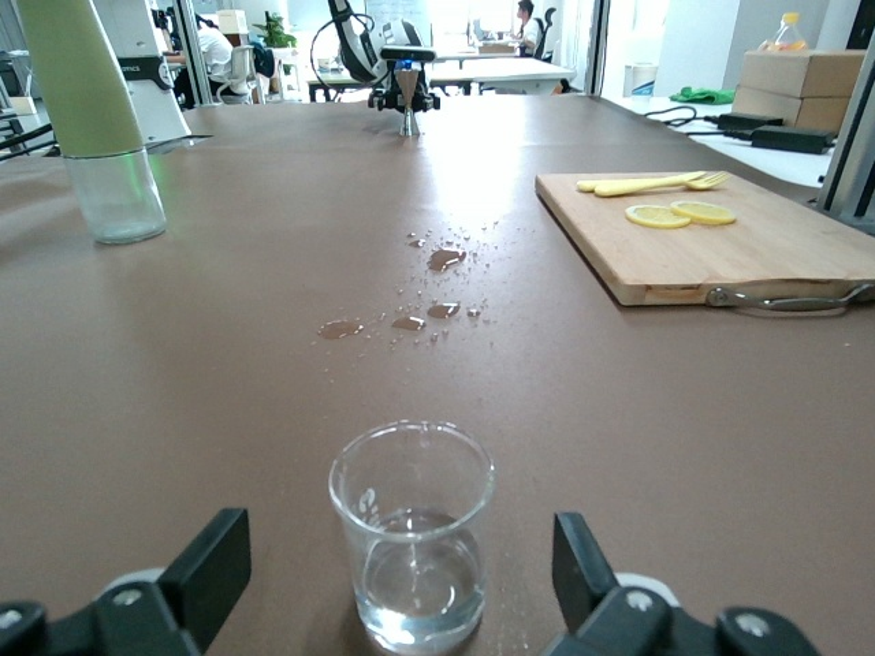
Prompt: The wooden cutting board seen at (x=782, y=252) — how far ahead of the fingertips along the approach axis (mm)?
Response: Something like 259 mm.

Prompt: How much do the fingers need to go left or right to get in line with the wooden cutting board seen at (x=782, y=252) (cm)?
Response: About 28.2 cm right.

